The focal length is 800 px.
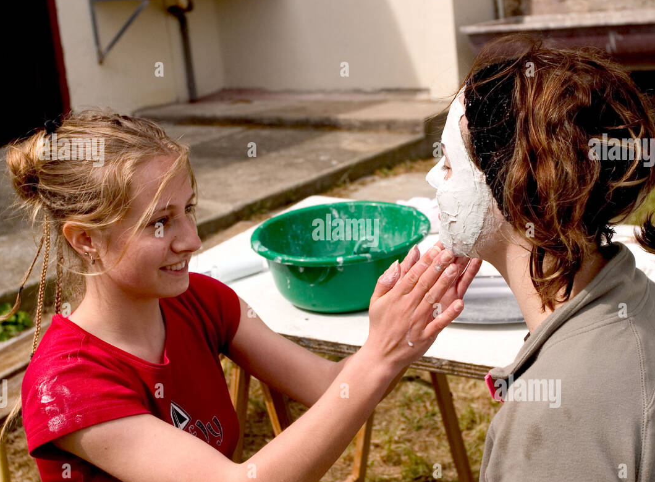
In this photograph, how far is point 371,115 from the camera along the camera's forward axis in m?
7.55

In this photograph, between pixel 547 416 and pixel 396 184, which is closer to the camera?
pixel 547 416

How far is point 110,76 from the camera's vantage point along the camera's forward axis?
8.12 m

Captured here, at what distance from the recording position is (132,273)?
159 cm

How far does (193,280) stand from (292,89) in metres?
7.26

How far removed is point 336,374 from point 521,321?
0.52 metres

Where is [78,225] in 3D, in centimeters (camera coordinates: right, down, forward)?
(-49, -3, 156)

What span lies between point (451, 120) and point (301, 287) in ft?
2.93

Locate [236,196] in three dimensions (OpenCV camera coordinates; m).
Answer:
(-0.64, -0.31, 5.64)

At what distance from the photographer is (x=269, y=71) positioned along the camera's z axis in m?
9.07

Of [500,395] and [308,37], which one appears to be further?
[308,37]

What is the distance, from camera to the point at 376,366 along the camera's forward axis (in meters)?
1.43

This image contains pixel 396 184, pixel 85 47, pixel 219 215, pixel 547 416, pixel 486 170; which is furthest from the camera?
pixel 85 47

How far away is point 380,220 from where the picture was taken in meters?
2.54

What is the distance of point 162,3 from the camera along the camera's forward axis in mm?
8706

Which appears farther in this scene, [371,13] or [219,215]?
[371,13]

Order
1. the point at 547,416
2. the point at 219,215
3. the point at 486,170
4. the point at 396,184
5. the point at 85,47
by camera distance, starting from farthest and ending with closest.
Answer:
the point at 85,47
the point at 396,184
the point at 219,215
the point at 486,170
the point at 547,416

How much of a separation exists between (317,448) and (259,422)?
221 cm

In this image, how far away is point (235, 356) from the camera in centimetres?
197

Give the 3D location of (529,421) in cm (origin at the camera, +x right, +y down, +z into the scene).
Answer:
(31, 27, 119)

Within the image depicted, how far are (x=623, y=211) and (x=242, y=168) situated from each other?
5316 millimetres

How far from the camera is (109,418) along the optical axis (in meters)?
1.44

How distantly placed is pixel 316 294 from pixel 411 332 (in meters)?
0.82
